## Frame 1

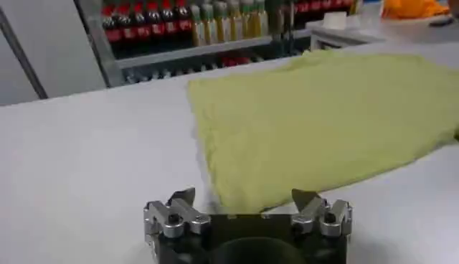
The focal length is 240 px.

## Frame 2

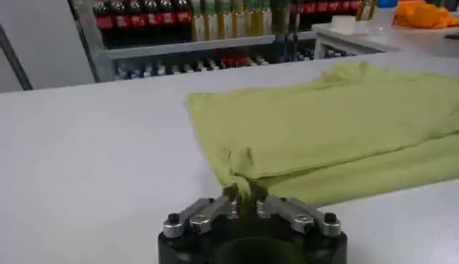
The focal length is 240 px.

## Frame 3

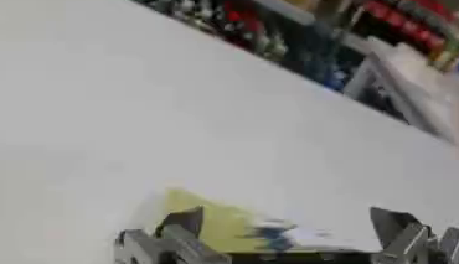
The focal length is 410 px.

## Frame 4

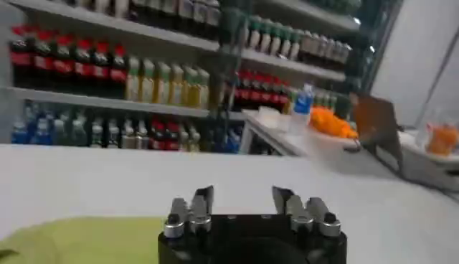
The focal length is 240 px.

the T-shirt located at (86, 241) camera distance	0.275 metres
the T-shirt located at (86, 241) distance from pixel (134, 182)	0.144 metres
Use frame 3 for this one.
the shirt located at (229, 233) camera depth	0.322 metres
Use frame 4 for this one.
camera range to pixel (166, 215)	0.350 metres
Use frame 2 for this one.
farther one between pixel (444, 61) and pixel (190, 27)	pixel (190, 27)
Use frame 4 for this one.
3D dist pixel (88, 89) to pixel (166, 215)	0.983 metres
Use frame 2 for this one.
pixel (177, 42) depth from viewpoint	1.197 metres
